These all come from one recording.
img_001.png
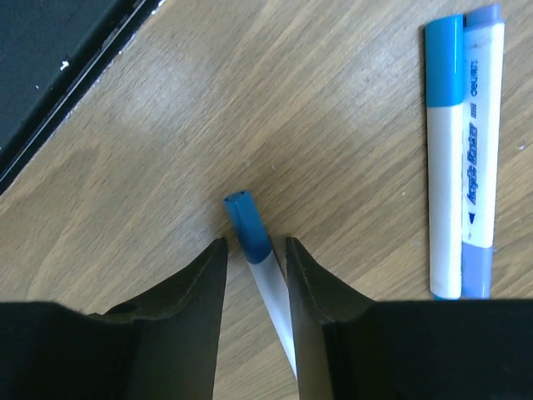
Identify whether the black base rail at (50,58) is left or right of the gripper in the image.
Left.
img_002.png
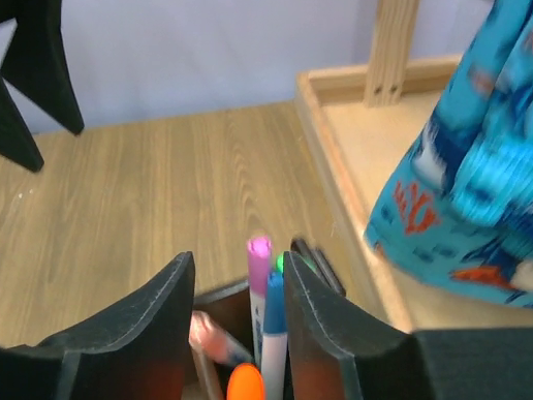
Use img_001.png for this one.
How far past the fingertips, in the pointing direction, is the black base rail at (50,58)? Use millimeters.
45mm.
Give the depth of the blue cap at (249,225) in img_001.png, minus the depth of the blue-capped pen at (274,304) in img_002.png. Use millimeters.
-51mm.
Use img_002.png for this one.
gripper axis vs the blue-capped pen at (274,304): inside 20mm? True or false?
False.
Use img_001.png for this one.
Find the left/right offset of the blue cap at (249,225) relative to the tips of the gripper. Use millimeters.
2mm left.
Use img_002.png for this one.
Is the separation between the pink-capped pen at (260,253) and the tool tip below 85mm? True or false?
True.
